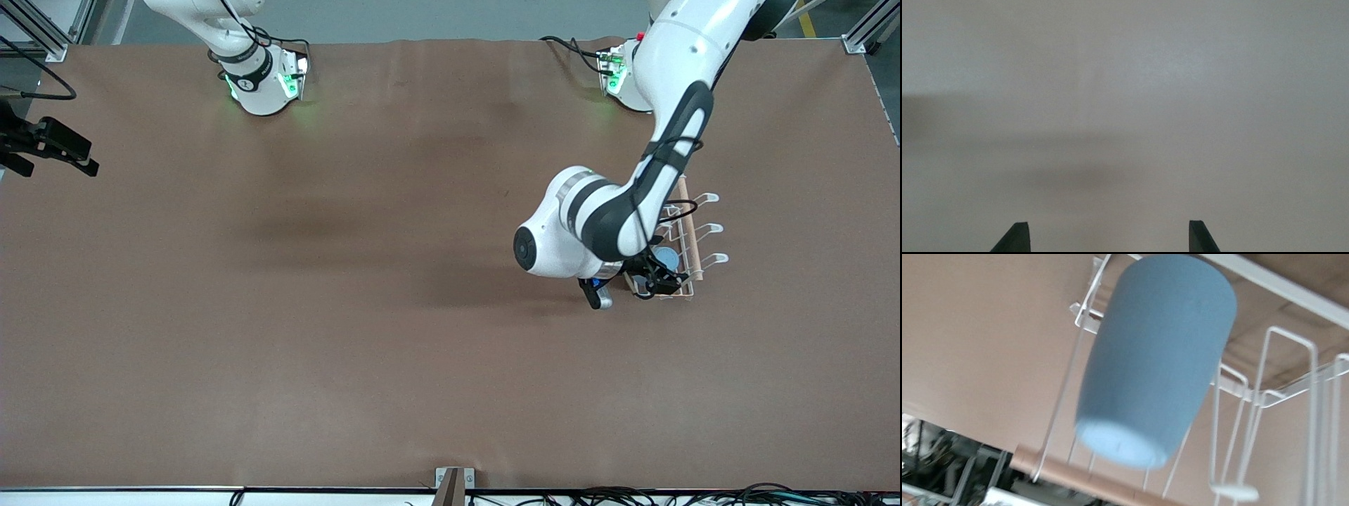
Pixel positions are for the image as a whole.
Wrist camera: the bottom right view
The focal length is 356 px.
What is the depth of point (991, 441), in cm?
88.8
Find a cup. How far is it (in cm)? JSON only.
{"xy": [1154, 362], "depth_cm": 17.4}
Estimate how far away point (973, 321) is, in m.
0.419
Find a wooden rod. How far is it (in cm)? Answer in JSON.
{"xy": [1163, 504], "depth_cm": 24.1}
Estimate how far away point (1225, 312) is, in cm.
19.4
